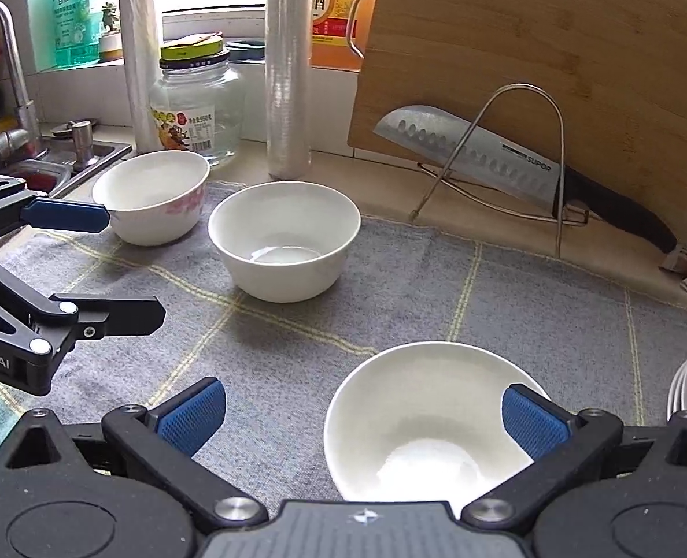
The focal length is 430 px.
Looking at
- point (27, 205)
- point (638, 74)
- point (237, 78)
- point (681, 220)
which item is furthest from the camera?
point (237, 78)

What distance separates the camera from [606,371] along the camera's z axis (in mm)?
267

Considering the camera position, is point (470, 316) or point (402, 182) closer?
point (470, 316)

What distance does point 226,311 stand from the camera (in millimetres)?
306

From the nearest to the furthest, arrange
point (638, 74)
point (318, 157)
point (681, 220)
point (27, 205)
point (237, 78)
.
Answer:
1. point (27, 205)
2. point (638, 74)
3. point (681, 220)
4. point (237, 78)
5. point (318, 157)

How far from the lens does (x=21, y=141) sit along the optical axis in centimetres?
51.2

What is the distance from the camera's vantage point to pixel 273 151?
45.3 centimetres

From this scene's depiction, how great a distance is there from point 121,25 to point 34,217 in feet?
1.19

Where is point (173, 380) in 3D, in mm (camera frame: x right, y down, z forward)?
(-109, 65, 256)

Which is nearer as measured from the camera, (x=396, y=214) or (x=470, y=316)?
(x=470, y=316)

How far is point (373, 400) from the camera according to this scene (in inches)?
8.27

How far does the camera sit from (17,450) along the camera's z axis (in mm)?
63

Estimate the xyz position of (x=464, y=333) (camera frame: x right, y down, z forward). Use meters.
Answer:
(0.085, 0.039, 0.296)

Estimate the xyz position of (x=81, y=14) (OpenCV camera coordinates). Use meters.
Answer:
(-0.465, -0.460, 0.541)

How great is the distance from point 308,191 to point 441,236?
0.422 ft

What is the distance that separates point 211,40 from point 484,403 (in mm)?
443

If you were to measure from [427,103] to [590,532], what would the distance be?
0.38m

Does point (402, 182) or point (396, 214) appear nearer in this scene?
point (396, 214)

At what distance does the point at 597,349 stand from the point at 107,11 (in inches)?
32.21

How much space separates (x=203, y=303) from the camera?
31.1 cm

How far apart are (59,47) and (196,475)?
0.87 meters

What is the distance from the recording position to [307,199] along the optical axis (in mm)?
344

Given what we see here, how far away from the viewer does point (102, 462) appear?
0.08 meters
